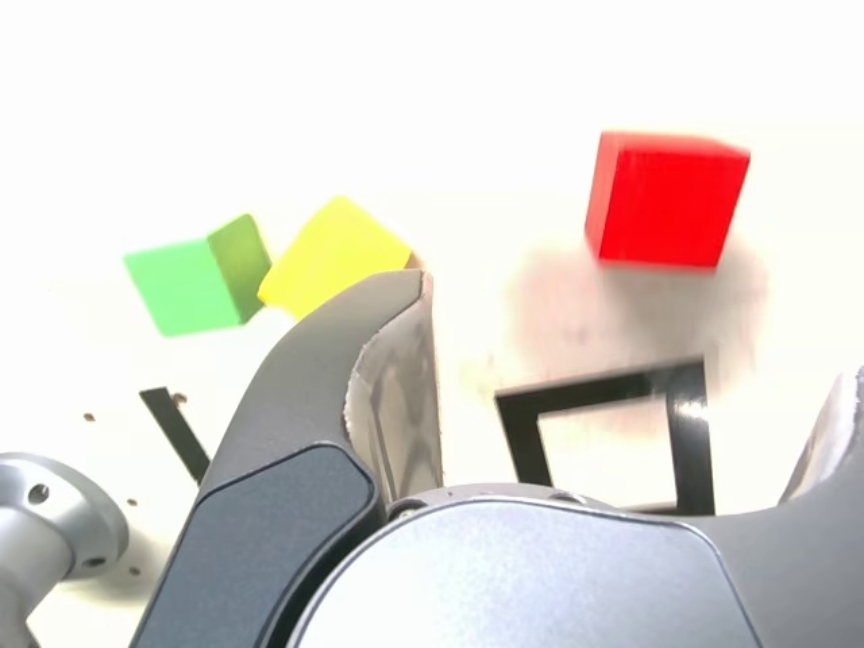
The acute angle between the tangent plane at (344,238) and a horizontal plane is 60°.
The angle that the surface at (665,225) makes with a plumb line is 89°.
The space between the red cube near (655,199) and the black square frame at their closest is 7.0 cm.
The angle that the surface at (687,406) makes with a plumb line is 90°.
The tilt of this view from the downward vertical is 28°.
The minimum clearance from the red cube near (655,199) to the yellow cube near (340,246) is 6.9 cm.
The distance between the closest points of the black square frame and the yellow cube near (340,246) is 8.6 cm.
